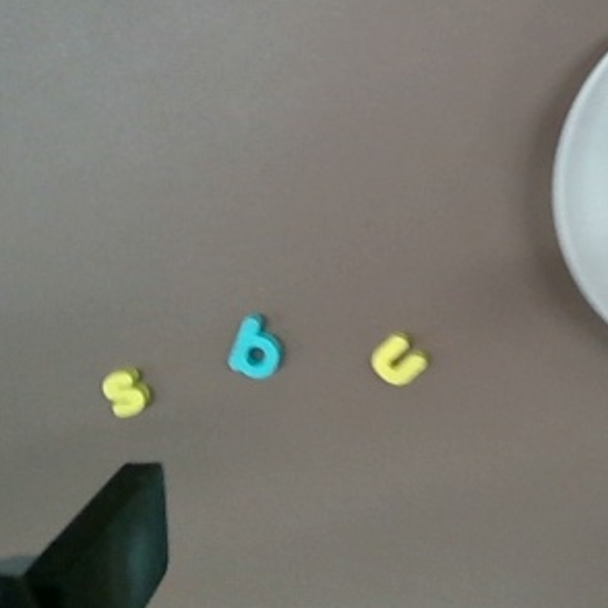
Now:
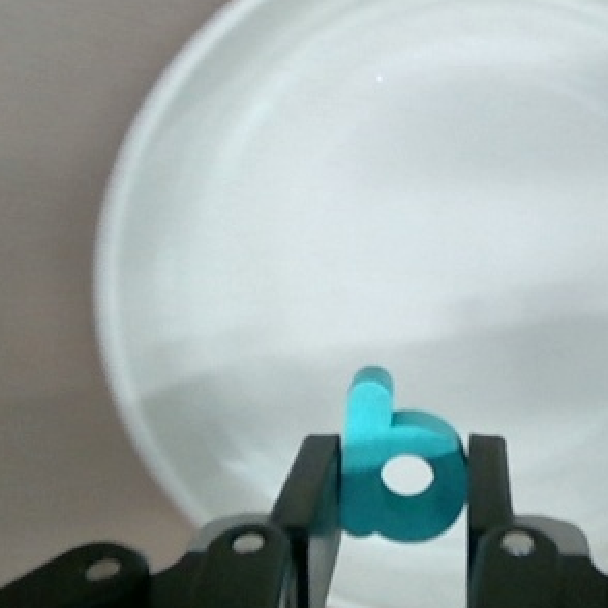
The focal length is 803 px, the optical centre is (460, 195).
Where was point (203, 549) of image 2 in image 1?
on the gripper
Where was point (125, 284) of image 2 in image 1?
[567, 199]
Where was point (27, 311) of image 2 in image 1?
[497, 230]
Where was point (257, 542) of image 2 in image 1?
on the gripper
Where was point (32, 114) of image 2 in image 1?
[495, 125]
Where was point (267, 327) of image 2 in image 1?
out of view
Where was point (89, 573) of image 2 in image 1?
on the gripper
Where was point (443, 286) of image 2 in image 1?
out of view
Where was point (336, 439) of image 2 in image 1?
on the gripper
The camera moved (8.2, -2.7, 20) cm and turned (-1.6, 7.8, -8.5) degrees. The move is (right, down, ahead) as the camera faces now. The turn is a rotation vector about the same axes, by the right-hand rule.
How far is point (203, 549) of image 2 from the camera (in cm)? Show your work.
Same point in image 1: it moves with the camera, so can't triangulate
Estimated depth ≈ 12.0 cm
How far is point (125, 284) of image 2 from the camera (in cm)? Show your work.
Same point in image 1: (567, 199)
Lens distortion: small
Corrected for the turn = (567, 199) rotated by (1.6, -7.8, 8.5) degrees = (457, 184)
Disparity in x = 457 - 125 = 332 px
Pixels from centre = 457 - 460 = -3 px
Depth = (focal length · move right - pixels from centre · move ahead) / disparity = (803 · 8.2 - (-3) · 20) / 332 = (6584.6 - (-60)) / 332 = 6644.6 / 332 = 20.0 cm
